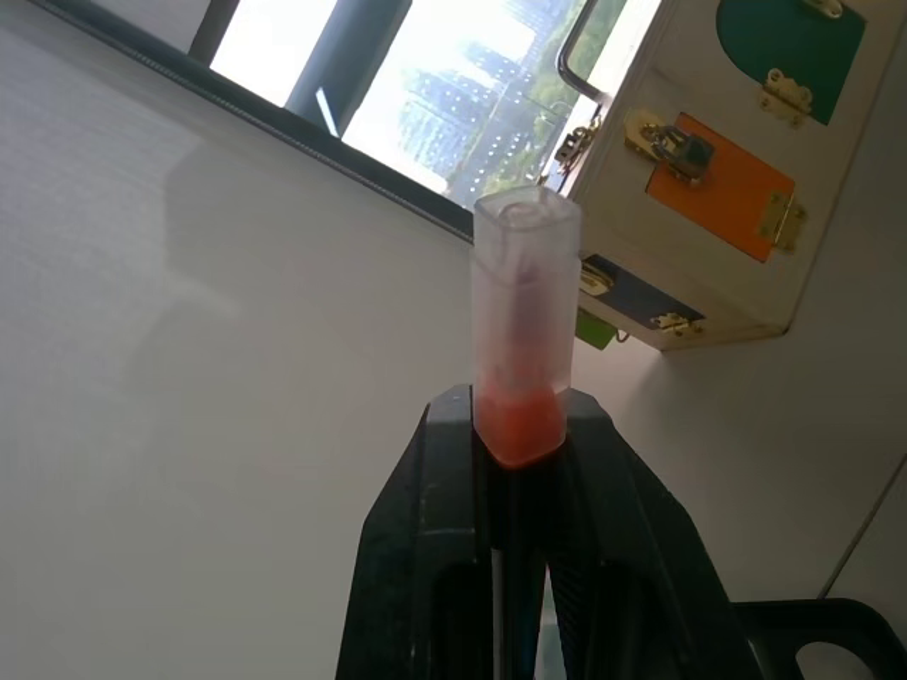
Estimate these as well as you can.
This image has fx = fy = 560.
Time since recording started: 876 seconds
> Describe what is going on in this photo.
A black gripper is holding a small translucent tube with a red end above a pale surface. Behind it is a wooden box with colourful little doors, metal hinges and latches. A window at the top looks out on buildings and greenery.
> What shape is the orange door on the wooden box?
The orange door is rectangular.
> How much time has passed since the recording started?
876 seconds
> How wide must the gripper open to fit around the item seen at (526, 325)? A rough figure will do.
12mm or so.
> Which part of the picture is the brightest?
The window area at the top is the brightest, with parts of it washed out to white.
